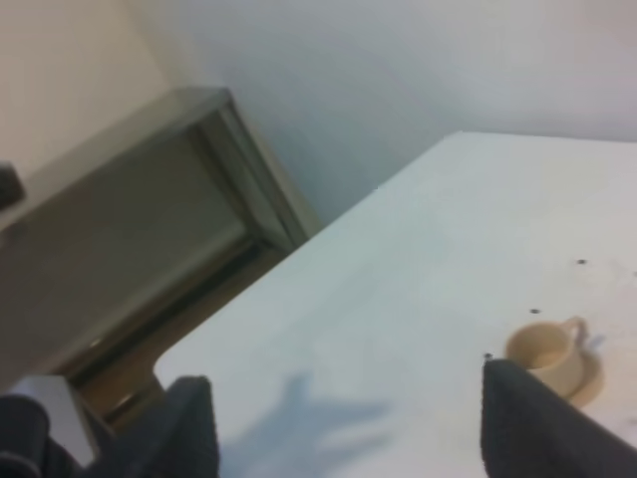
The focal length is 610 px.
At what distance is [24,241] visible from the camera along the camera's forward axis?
2066 millimetres

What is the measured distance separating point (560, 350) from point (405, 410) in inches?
5.72

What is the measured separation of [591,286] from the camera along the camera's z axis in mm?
570

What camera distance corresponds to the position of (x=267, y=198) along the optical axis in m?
2.05

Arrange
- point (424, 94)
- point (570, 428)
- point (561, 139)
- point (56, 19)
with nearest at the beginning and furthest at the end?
point (570, 428)
point (561, 139)
point (424, 94)
point (56, 19)

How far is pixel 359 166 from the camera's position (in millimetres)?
1391

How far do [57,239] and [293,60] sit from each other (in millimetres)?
1235

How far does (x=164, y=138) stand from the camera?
1813 millimetres

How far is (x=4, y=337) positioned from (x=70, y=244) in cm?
38.3

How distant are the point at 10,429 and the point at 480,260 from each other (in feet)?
1.58

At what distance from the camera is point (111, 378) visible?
2.27 m

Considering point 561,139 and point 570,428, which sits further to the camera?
point 561,139

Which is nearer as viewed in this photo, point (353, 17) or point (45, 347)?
point (353, 17)

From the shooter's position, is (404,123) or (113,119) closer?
(404,123)

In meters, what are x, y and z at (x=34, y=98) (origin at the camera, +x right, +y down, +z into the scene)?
(-0.900, -0.447, 1.948)

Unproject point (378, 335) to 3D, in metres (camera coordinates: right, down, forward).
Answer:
(0.064, 0.103, 0.647)

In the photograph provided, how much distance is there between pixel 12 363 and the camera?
215.9cm

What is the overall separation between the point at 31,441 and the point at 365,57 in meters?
0.84

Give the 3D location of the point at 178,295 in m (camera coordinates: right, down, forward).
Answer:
(-0.557, 0.225, 2.430)

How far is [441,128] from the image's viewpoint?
1.05 metres

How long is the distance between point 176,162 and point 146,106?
9.95 inches

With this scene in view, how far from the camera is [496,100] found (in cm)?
89.5

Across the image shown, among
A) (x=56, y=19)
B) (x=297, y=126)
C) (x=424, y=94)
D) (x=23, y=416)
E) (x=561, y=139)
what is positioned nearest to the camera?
(x=23, y=416)
